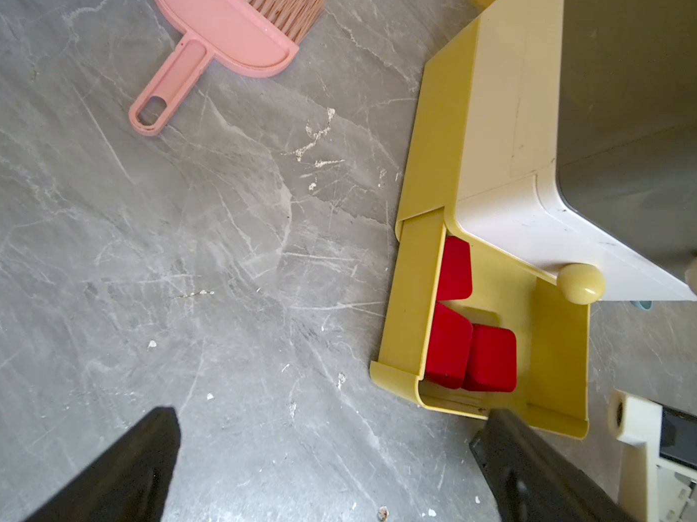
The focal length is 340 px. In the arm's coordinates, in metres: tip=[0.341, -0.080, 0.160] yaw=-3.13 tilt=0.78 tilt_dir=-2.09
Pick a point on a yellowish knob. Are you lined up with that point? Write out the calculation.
Yellowish knob: at (581, 282)
Going straight down, the gripper lands at: (226, 353)
Offset right in the image ≈ 0.224 m
Offset up in the image ≈ 0.045 m
Image right, in the arm's axes = (cos(yaw), sin(yaw)) = (cos(-3.13), sin(-3.13)) = (-1.000, -0.012)
Image up, in the arm's axes = (-sin(yaw), cos(yaw)) = (0.012, -1.000)
Move = offset right × image right + offset up × image up = 0.224 × (-1.000, -0.012) + 0.045 × (0.012, -1.000) = (-0.223, -0.048) m
Goal = tip + move = (0.341, -0.080) + (-0.223, -0.048) = (0.118, -0.128) m
Distance to move = √((-0.223)² + (-0.048)²) = 0.228 m
Lined up (within 0.02 m)? 0.228 ≥ 0.02, so no
